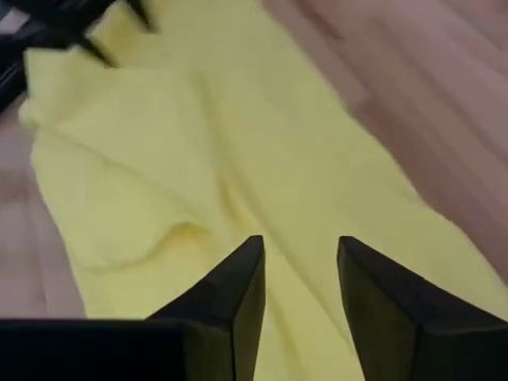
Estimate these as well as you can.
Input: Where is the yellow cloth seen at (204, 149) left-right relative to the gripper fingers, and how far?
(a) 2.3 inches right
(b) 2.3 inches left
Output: (b) 2.3 inches left
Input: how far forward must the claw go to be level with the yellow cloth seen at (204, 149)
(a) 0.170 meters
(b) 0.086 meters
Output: (a) 0.170 meters
